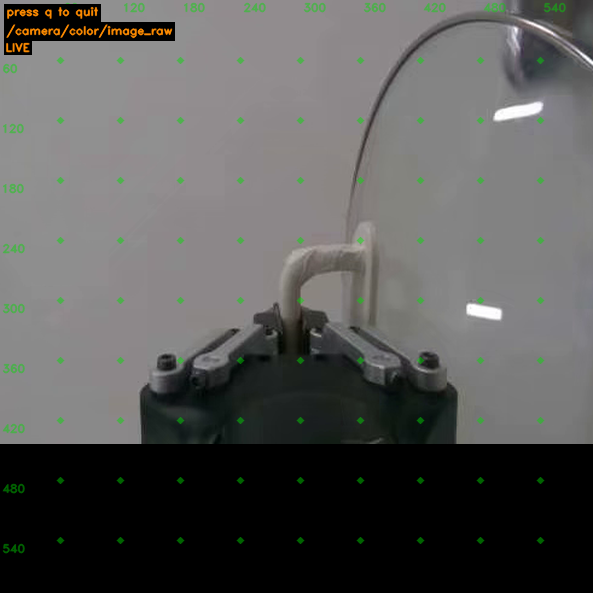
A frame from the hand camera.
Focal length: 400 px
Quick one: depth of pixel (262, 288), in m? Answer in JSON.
{"value_m": 0.595}
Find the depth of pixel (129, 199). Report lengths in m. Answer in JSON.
{"value_m": 0.626}
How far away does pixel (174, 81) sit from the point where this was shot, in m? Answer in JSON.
{"value_m": 0.635}
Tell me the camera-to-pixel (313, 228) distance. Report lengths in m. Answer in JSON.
{"value_m": 0.593}
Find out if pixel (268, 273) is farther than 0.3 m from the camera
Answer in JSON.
{"value": true}
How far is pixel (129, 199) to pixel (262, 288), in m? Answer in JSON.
{"value_m": 0.260}
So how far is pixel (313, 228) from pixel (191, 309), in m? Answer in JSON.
{"value_m": 0.225}
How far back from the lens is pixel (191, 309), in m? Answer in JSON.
{"value_m": 0.602}
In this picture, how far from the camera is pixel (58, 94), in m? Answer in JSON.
{"value_m": 0.651}
